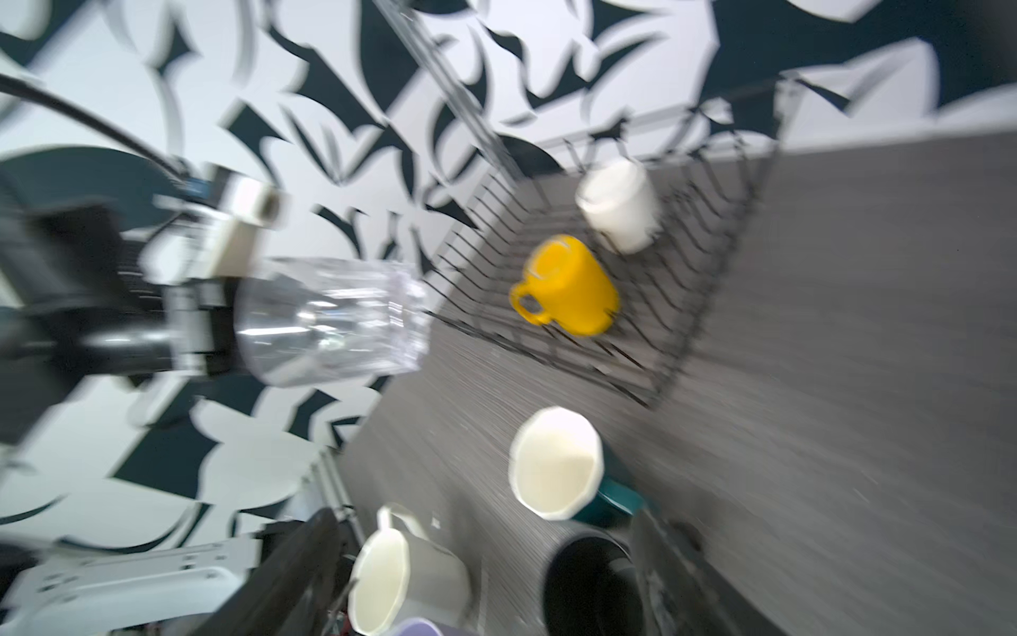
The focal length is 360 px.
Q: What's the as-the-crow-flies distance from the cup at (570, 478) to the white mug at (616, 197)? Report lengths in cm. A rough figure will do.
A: 30
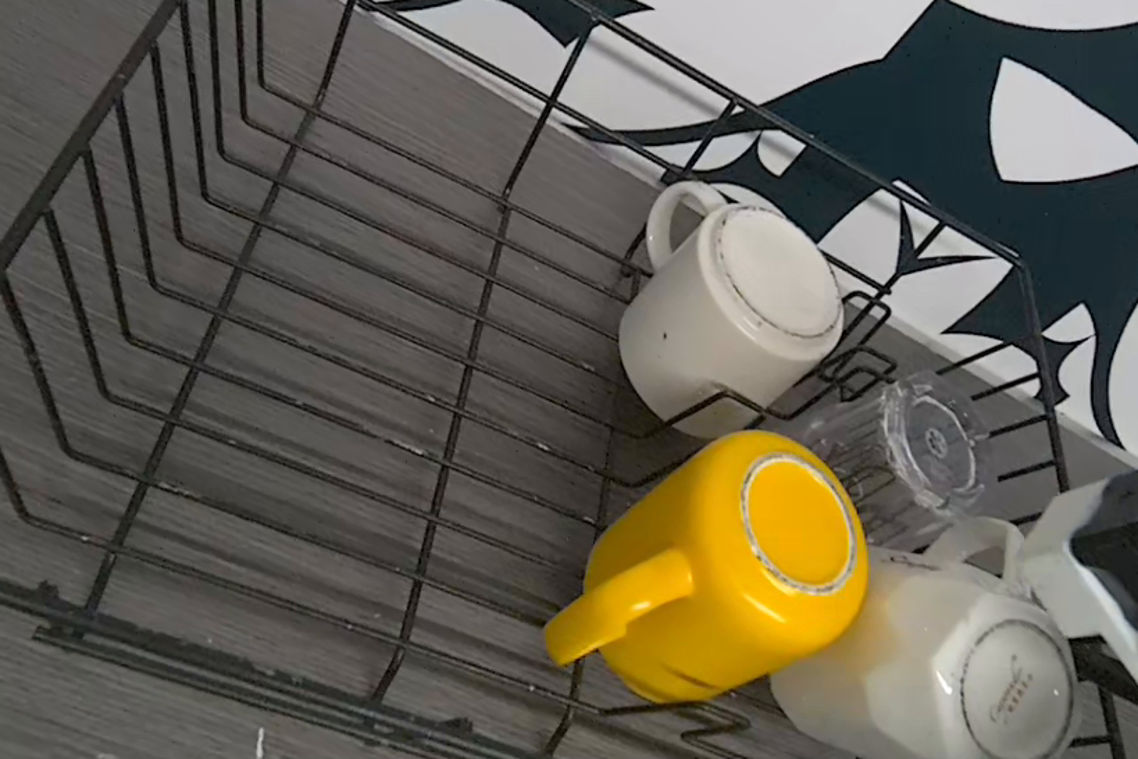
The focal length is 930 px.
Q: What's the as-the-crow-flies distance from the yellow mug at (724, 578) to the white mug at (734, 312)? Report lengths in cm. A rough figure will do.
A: 13
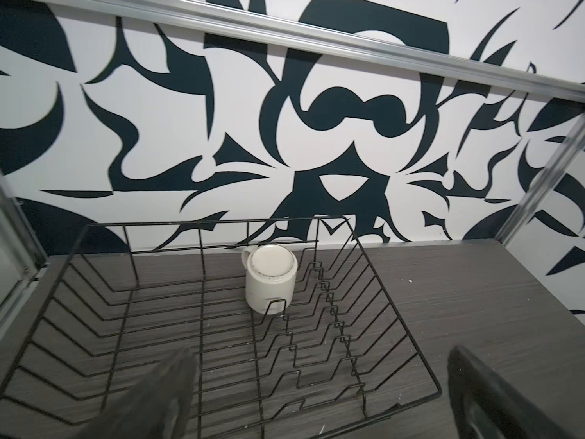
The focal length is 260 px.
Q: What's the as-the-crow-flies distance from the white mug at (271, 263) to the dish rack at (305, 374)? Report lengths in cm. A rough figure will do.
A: 17
